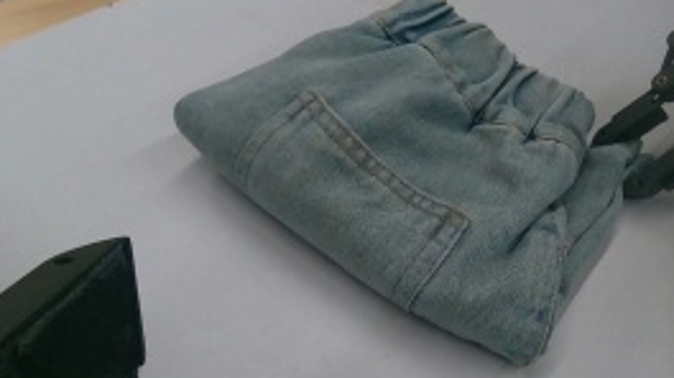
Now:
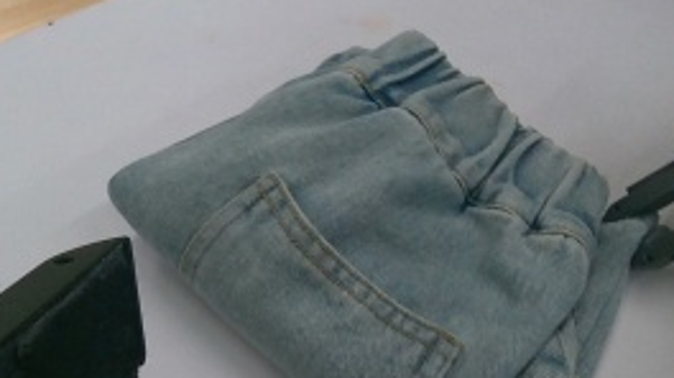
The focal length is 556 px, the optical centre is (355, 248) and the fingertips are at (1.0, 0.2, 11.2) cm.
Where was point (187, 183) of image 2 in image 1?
[241, 101]
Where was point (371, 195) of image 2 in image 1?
[393, 105]
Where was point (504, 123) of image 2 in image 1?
[503, 59]
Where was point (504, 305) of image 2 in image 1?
[505, 192]
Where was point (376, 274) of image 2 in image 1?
[398, 168]
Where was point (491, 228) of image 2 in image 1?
[494, 139]
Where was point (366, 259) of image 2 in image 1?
[390, 159]
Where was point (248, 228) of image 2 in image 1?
[293, 131]
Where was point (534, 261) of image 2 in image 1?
[531, 161]
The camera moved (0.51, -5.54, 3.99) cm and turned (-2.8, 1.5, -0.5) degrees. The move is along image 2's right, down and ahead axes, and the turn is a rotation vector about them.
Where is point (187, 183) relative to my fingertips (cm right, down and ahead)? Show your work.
In image 1: (241, 101)
Lens distortion: small
Corrected for the turn = (241, 101) rotated by (2.8, -1.5, 0.5) degrees = (225, 69)
Parallax in y = 69 - 183 = -114 px
Pixels from centre = 69 - 248 = -179 px
Depth = (focal length · move down - pixels from centre · move ahead) / parallax = (556 · (-5.54) - (-179) · 3.99) / (-114) = (-3080.24 - (-714.21)) / (-114) = -2366.03 / (-114) = 20.8 cm
Right of the camera = (x - centre x) · depth / focal length = (187 - 355) · 20.8 / 556 = -6.3 cm
Down from the camera = (y - centre y) · depth / focal length = (183 - 248) · 20.8 / 556 = -2.4 cm
From the fingertips = (right, down, depth) - fingertips = (-6.3, -2.4, 20.8) - (1.0, 0.2, 11.2) = (-7.3, -2.6, 9.6) cm
Between the fingers? no
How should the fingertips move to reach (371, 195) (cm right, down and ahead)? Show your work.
In image 1: (393, 105)
Lens distortion: small
Corrected for the turn = (393, 105) rotated by (2.8, -1.5, 0.5) degrees = (380, 76)
Parallax in y = 76 - 195 = -119 px
Pixels from centre = 76 - 248 = -172 px
Depth = (focal length · move down - pixels from centre · move ahead) / parallax = (556 · (-5.54) - (-172) · 3.99) / (-119) = (-3080.24 - (-686.28)) / (-119) = -2393.96 / (-119) = 20.1 cm
Right of the camera = (x - centre x) · depth / focal length = (371 - 355) · 20.1 / 556 = 0.6 cm
Down from the camera = (y - centre y) · depth / focal length = (195 - 248) · 20.1 / 556 = -1.9 cm
From the fingertips = (right, down, depth) - fingertips = (0.6, -1.9, 20.1) - (1.0, 0.2, 11.2) = (-0.4, -2.1, 8.9) cm
Between the fingers? no
